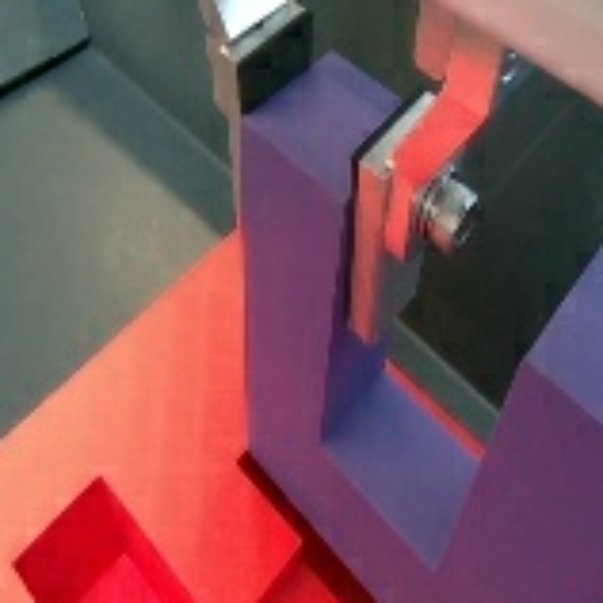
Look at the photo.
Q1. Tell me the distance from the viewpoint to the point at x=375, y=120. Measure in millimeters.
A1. I'd estimate 136 mm.

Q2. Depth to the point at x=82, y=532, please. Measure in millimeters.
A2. The depth is 200 mm.

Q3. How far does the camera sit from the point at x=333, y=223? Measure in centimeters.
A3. About 12.5 cm from the camera.

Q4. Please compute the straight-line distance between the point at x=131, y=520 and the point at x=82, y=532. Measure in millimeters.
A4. Roughly 23 mm.

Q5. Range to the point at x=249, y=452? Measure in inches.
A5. Looks like 7.9 in.

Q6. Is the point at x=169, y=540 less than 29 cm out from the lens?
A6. Yes

